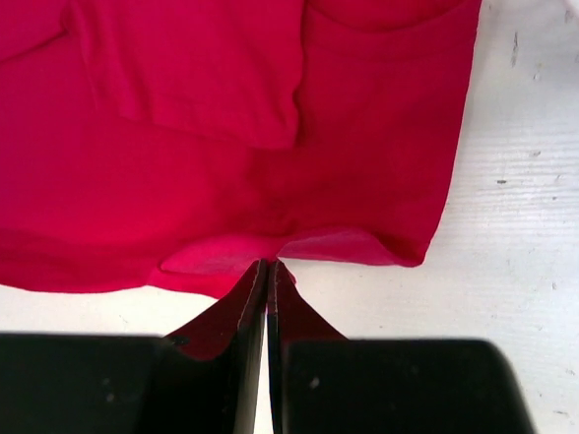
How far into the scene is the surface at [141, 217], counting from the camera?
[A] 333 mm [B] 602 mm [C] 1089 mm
[A]
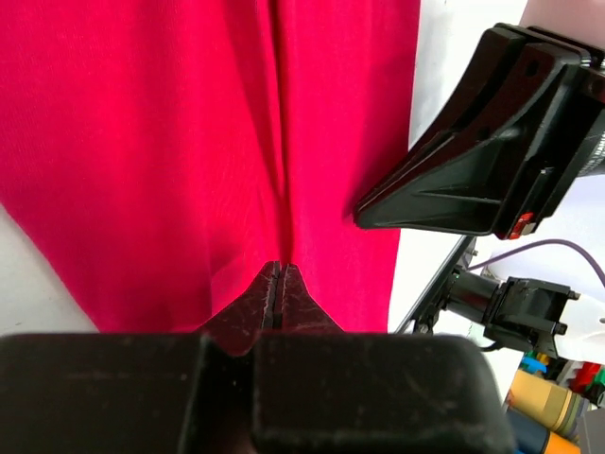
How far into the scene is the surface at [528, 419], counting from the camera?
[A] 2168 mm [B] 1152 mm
[A]
